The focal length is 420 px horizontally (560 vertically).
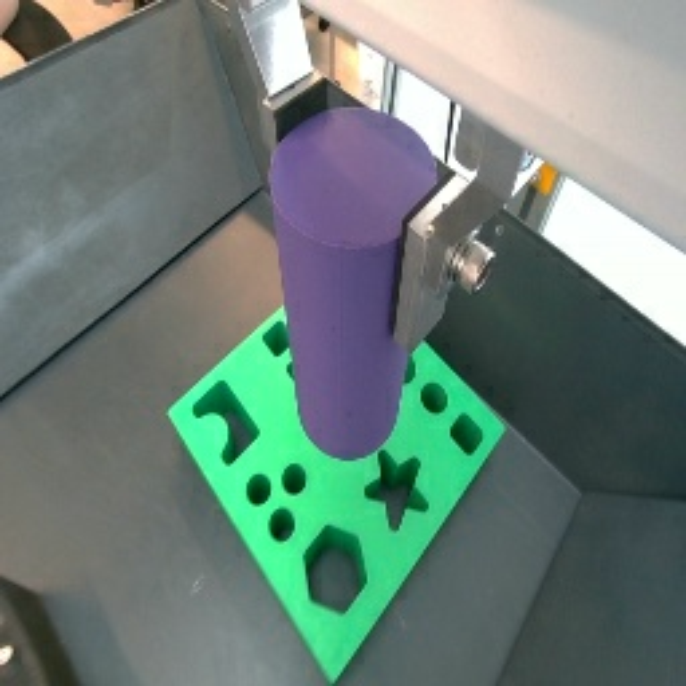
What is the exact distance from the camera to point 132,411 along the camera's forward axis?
17.61 inches

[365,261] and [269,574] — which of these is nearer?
[365,261]

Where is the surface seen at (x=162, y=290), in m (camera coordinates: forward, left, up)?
(0.520, 0.216, 0.049)

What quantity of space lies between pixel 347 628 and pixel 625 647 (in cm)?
21.0

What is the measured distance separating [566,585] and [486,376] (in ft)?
0.55

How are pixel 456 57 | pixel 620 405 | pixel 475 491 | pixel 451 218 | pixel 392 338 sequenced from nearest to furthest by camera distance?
pixel 456 57
pixel 451 218
pixel 392 338
pixel 620 405
pixel 475 491

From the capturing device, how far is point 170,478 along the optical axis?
418 millimetres

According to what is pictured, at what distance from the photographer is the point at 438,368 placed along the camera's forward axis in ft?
1.40

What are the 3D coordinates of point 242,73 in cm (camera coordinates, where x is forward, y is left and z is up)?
(54.3, 12.1, 26.4)

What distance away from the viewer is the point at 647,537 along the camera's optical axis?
14.00 inches

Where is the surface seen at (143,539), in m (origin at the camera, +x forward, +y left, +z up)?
(0.391, 0.181, -0.140)

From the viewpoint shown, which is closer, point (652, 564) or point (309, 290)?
point (309, 290)

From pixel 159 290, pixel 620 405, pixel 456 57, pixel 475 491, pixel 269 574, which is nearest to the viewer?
pixel 456 57

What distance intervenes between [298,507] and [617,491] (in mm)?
306

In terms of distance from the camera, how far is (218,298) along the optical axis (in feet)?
1.70

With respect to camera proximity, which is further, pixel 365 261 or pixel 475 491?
pixel 475 491

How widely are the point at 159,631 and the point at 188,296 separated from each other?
0.922 feet

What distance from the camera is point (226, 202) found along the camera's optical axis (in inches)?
22.65

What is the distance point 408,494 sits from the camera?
0.41 metres

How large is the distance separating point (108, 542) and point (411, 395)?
306 mm

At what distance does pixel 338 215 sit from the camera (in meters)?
0.12

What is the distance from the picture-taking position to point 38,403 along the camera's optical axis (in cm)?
44.8

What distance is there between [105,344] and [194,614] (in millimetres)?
257
